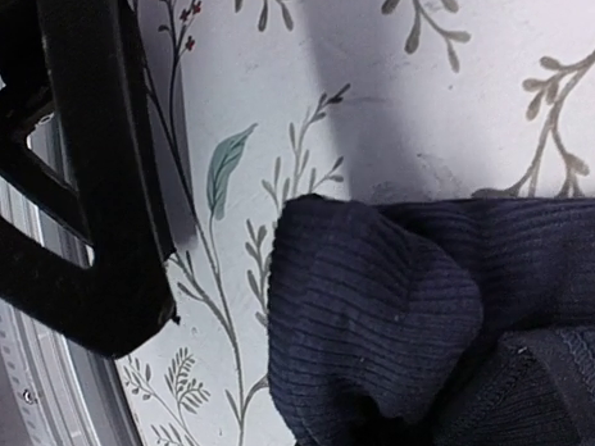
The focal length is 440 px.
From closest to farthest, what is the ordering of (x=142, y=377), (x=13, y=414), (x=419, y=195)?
(x=419, y=195)
(x=142, y=377)
(x=13, y=414)

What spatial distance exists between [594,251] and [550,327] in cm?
1.5

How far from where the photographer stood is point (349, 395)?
0.230ft

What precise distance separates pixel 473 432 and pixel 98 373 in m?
0.189

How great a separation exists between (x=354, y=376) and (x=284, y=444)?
6.7cm

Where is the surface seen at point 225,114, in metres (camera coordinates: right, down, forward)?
(-0.020, -0.029, 0.115)

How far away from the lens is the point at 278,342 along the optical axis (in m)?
0.067

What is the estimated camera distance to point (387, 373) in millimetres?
67

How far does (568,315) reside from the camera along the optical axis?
0.212 ft

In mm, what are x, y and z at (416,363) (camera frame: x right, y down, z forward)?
(19, 23, 66)

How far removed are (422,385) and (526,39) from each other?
6.8 centimetres

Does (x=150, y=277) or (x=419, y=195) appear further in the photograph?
(x=419, y=195)

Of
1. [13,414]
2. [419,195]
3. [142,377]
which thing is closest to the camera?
[419,195]

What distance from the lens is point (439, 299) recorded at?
0.066m

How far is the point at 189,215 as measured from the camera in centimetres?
12.8

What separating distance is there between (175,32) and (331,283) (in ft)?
0.329

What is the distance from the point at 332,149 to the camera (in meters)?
0.099

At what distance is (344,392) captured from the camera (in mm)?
70

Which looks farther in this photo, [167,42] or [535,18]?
[167,42]

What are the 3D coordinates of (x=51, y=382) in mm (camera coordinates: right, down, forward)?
(-140, 90, 210)

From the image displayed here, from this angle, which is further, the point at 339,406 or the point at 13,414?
the point at 13,414

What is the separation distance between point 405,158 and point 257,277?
0.167 ft

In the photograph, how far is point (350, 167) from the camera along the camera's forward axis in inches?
3.81
